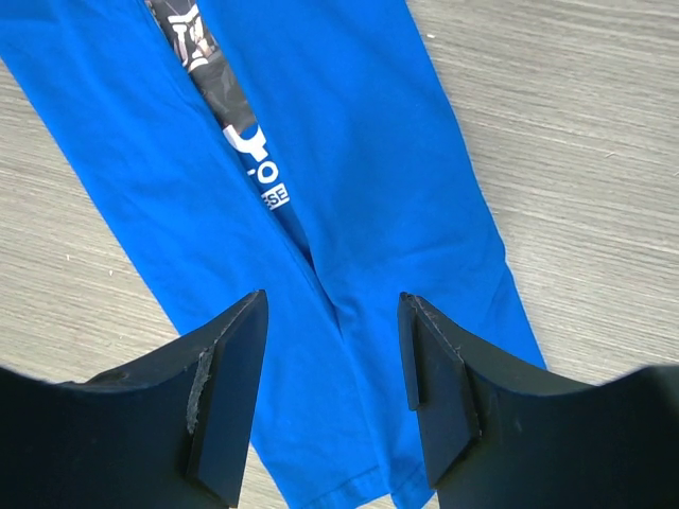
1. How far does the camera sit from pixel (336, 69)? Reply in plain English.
Looking through the camera, pixel (336, 69) is about 248 millimetres away.
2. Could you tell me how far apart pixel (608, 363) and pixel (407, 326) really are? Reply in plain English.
A straight line from pixel (608, 363) to pixel (407, 326) would be 199 millimetres long.
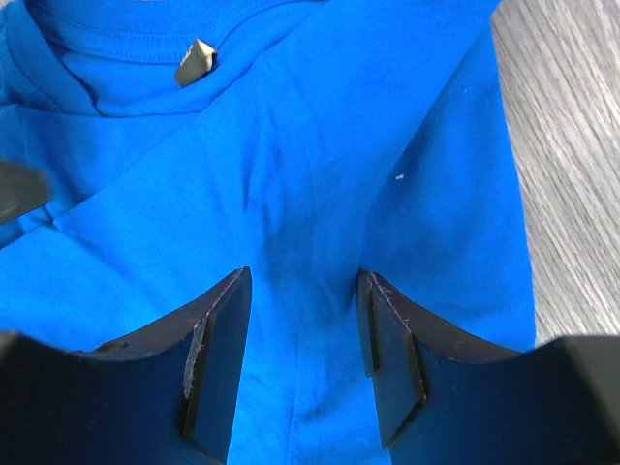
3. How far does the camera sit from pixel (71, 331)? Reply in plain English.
Looking through the camera, pixel (71, 331) is about 179 millimetres away.
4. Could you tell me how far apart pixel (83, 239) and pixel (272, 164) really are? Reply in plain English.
A straight line from pixel (83, 239) to pixel (272, 164) would be 94 millimetres long.
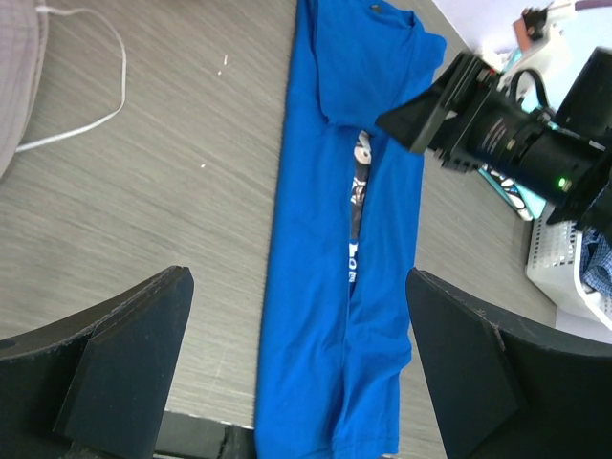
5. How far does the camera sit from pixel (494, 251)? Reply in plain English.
Looking through the camera, pixel (494, 251) is about 682 millimetres away.
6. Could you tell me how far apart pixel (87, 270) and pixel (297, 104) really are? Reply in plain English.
A straight line from pixel (87, 270) to pixel (297, 104) would be 276 millimetres long.
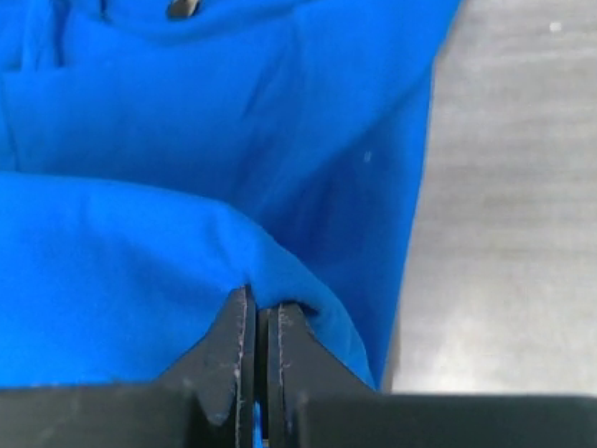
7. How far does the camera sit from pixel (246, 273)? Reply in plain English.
Looking through the camera, pixel (246, 273) is about 145 millimetres away.
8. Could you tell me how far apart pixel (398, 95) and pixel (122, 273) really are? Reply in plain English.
A straight line from pixel (398, 95) to pixel (122, 273) would be 141 millimetres long.
